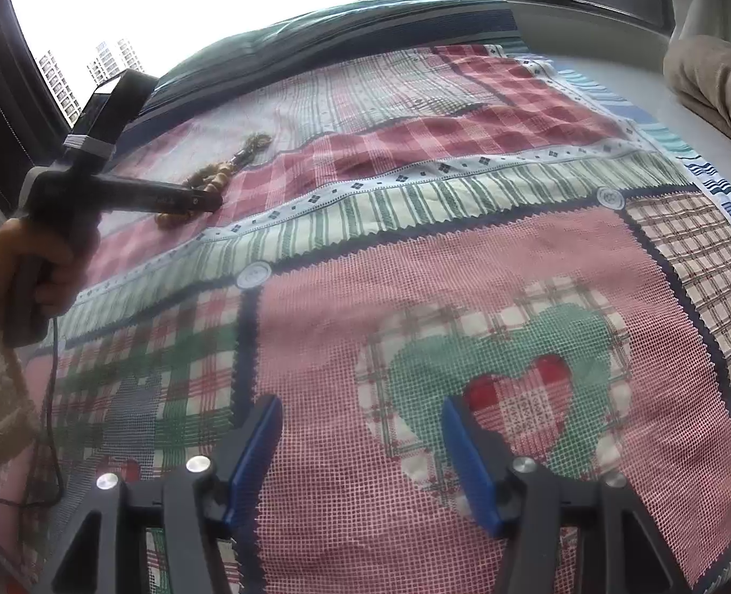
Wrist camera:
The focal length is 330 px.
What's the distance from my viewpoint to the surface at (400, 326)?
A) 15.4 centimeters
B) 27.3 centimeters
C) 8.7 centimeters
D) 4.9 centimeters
A

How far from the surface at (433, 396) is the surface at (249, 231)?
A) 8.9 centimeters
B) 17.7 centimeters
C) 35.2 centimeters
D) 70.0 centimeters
B

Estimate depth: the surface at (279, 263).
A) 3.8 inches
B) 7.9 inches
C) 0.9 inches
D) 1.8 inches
B

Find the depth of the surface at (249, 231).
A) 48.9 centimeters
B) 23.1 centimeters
B

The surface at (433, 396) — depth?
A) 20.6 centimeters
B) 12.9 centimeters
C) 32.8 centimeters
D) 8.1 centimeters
B

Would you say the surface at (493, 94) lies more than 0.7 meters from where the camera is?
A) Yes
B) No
B

